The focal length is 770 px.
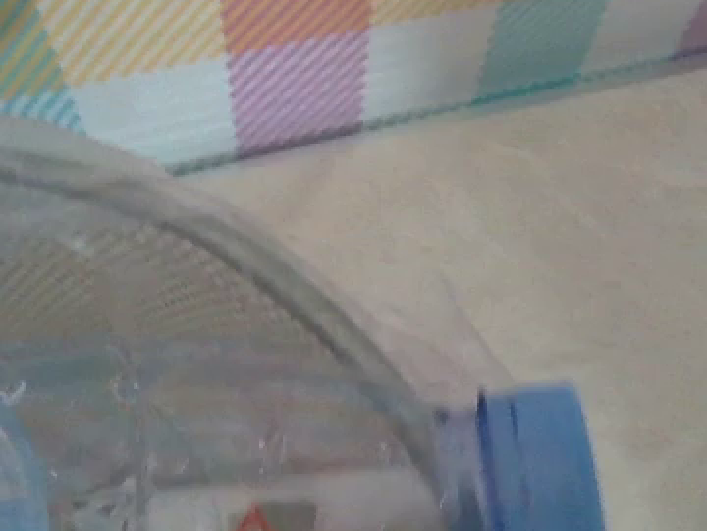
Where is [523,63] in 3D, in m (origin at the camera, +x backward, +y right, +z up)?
(-0.550, 0.121, 0.143)

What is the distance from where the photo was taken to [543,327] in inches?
18.35

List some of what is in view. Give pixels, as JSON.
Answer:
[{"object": "clear blue-capped bottle", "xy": [537, 488]}]

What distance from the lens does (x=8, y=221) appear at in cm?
17.9

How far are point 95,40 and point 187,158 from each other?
0.11m

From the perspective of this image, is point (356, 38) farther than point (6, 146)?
Yes

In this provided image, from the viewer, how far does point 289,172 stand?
508 mm

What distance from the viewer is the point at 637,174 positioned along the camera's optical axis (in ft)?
1.73

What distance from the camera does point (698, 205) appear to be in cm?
51.9

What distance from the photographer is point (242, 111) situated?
0.49 m

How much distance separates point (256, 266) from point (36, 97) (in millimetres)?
315

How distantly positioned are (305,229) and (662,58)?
0.33 metres

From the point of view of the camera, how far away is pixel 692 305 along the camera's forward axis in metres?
0.48

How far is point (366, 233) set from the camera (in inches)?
19.30

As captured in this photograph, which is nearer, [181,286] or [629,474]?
[181,286]

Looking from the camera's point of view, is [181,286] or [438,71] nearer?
[181,286]

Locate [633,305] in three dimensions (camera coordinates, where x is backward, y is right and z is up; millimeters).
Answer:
(-478, 177, -25)

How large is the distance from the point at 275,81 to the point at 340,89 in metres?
0.05
